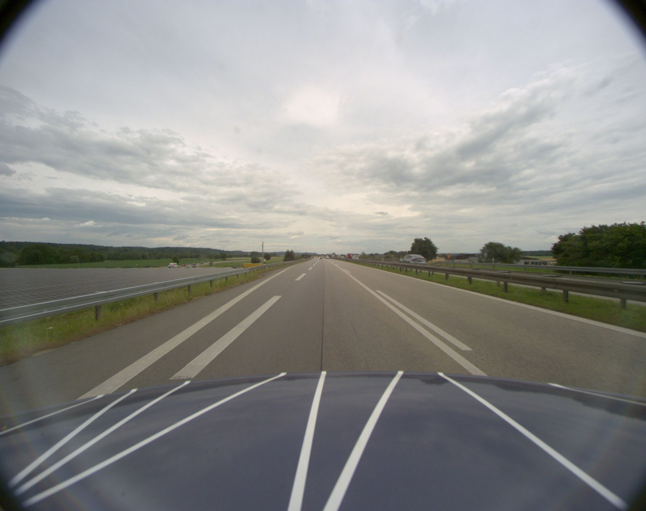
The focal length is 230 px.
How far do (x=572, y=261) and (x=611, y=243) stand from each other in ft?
18.5

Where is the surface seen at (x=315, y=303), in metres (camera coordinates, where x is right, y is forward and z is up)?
(-0.31, 7.97, -1.59)

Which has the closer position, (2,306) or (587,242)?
(587,242)

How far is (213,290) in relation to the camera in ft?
34.8

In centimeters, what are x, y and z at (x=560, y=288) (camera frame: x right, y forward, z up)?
(619, 596, -80)

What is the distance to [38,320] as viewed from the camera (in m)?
4.31

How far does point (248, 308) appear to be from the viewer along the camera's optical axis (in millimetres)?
7489

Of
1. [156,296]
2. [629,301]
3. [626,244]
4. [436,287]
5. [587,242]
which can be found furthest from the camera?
[587,242]

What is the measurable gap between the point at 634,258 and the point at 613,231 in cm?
343

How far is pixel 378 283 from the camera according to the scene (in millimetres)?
12740

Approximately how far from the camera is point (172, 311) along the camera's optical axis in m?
7.18

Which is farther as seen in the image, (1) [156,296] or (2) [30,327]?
(1) [156,296]

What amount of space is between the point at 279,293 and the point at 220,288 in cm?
338

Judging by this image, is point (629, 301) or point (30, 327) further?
point (629, 301)

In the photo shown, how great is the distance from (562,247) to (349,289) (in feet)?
124

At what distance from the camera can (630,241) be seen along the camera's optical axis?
71.9ft

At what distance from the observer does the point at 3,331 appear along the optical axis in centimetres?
385

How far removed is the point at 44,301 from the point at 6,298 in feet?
14.4

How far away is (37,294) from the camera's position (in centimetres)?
4433

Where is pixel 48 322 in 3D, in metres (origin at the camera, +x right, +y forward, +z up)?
(-5.40, 4.44, -1.25)

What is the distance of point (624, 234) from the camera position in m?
22.8

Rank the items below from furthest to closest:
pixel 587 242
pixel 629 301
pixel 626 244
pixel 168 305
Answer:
pixel 587 242
pixel 626 244
pixel 168 305
pixel 629 301

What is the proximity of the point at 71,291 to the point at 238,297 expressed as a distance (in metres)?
65.8
